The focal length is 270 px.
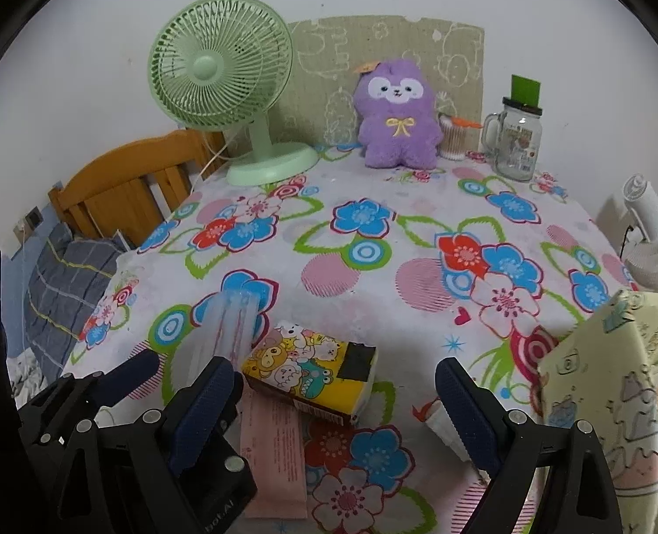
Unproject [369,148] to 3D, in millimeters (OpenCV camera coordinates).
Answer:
(64, -193, 405)

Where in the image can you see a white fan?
(656, 240)

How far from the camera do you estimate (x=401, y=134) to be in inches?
14.69

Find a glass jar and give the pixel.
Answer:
(513, 140)

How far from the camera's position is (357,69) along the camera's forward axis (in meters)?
0.400

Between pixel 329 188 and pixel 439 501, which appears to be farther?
pixel 329 188

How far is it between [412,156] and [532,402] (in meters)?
0.371

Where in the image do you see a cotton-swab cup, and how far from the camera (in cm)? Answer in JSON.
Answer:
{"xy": [454, 136], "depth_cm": 40.2}

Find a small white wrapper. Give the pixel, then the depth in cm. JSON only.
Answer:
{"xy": [441, 424], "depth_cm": 11.9}

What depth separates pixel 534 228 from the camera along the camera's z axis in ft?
0.878

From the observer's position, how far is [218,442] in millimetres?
77

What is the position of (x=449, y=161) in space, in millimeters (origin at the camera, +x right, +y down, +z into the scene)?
(213, -193, 425)

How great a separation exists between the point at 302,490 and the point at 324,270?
0.184 metres

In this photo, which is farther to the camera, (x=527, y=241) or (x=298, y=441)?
(x=527, y=241)

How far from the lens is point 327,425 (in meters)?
0.147

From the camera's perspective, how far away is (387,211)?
1.030 feet

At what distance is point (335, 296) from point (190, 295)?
148mm

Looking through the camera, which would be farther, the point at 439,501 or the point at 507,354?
the point at 507,354

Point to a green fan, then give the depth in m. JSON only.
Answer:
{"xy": [231, 83], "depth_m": 0.274}

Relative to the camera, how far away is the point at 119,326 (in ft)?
0.745

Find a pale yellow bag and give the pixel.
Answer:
(612, 407)

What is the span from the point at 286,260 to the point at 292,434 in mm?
170

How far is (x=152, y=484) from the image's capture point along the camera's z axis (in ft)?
0.122
